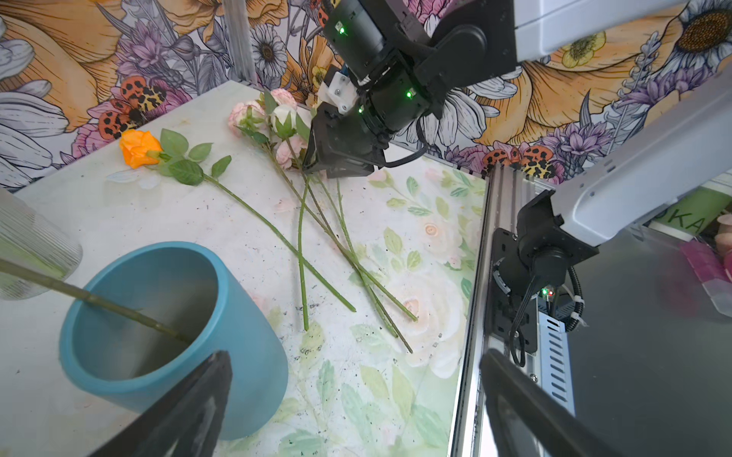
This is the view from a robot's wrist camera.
Of the point at (553,227) and the point at (172,390), which one is farther from the camera?
the point at (553,227)

Of the point at (449,304) and the point at (364,71), which one is farther from the camera?
the point at (449,304)

Of the point at (561,279) and the point at (233,342), which one is farther from the camera?
the point at (561,279)

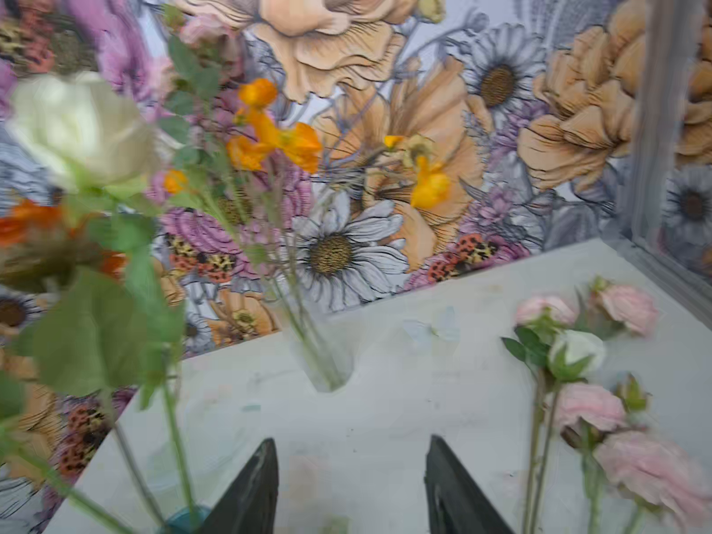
Of the point at (648,452) and the point at (358,242), which one is farther from the camera?
the point at (358,242)

Of the point at (42,359) and the point at (532,59), which one is farther from the camera?
the point at (532,59)

Of the point at (685,239) and the point at (661,504), which one is farther from the camera?
the point at (685,239)

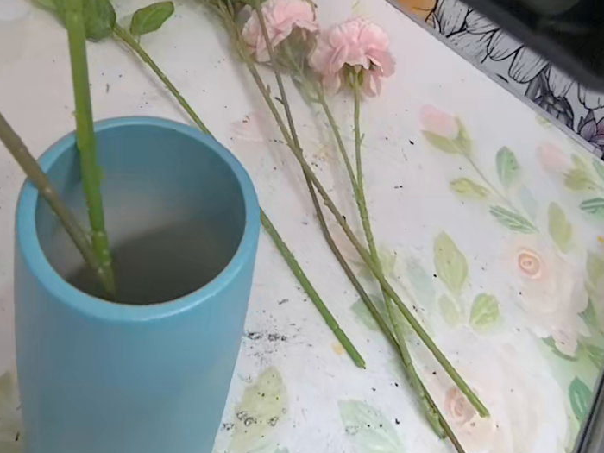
Of the point at (245,349) and the point at (128,450), which one is farther from the camera?
the point at (245,349)

Of the point at (118,191) and the point at (263,141), which one is farther from the camera?
the point at (263,141)

Of the point at (595,34) and the point at (465,161), which one is farther from the camera?
the point at (465,161)

